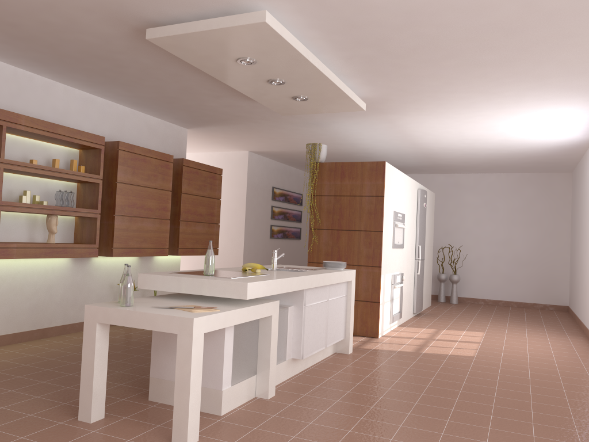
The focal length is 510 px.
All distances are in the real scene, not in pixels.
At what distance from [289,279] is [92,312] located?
1291mm

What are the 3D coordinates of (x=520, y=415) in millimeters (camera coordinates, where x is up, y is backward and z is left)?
(-1254, -3294, -1458)

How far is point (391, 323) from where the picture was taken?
244 inches

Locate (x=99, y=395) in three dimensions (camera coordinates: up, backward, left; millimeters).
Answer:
(-980, -2872, 1096)

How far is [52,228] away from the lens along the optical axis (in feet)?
15.4

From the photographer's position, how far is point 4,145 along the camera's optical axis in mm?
4105

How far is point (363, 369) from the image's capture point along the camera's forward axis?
14.1 feet

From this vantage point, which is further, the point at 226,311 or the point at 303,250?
the point at 303,250

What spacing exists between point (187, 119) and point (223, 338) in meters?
3.99

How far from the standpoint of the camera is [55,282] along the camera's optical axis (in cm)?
504

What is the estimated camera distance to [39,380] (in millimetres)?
3563

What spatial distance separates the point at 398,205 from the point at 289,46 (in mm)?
3482

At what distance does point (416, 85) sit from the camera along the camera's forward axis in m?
4.59

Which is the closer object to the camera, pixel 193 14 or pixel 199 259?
pixel 193 14

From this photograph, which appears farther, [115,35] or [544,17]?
[115,35]

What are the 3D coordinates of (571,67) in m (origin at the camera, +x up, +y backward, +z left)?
(1.19, -3.97, -2.15)

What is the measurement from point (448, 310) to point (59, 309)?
19.7 ft

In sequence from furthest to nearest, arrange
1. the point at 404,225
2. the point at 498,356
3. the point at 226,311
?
the point at 404,225 → the point at 498,356 → the point at 226,311

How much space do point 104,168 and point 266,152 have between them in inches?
141

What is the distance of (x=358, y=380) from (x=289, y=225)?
6271 millimetres

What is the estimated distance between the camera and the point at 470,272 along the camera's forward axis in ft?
32.2

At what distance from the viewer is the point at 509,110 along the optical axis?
5.28 metres

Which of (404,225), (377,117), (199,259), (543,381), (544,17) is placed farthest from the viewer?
(199,259)
